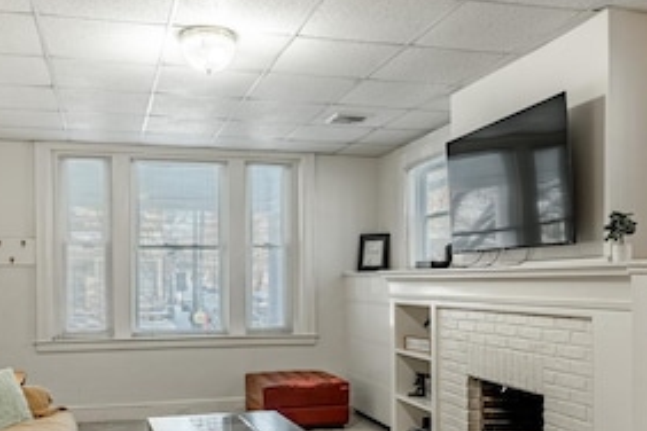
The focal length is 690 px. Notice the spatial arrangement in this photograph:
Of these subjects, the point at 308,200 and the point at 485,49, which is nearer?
the point at 485,49

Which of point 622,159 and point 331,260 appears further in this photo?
point 331,260

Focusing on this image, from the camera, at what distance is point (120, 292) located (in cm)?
609

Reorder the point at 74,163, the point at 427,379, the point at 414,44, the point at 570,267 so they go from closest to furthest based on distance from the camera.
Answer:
the point at 570,267 < the point at 414,44 < the point at 427,379 < the point at 74,163

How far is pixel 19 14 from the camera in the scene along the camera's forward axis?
3217mm

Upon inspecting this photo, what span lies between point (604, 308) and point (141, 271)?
433cm

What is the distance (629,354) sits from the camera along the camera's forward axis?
2.84m

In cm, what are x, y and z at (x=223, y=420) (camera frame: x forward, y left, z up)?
(381, 57, -117)

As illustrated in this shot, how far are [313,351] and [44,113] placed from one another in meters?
3.26

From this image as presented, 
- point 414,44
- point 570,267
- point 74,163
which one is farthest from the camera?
point 74,163

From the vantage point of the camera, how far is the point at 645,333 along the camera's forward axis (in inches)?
104

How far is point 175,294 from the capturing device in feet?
20.8

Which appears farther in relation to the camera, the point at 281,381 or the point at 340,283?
the point at 340,283

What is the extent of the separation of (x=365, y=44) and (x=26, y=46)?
5.83ft

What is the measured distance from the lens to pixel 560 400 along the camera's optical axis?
3.33m

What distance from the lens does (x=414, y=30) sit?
3590mm

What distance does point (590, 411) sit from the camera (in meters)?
3.11

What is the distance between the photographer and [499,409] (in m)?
4.17

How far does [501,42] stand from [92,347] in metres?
4.21

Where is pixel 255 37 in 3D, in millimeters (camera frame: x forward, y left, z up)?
(3609, 355, 885)

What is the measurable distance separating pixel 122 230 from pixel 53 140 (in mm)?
962

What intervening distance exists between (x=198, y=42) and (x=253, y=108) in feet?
5.37

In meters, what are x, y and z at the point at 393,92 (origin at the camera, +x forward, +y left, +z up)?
(4.70, -0.44, 0.78)
